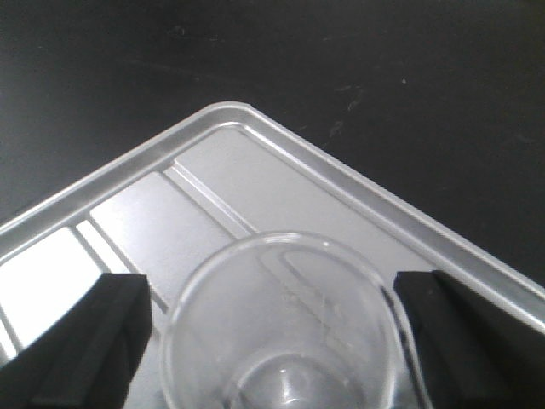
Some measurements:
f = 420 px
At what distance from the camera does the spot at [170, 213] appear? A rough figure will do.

7 inches

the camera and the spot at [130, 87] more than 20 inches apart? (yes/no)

No

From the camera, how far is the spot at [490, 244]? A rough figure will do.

6 inches

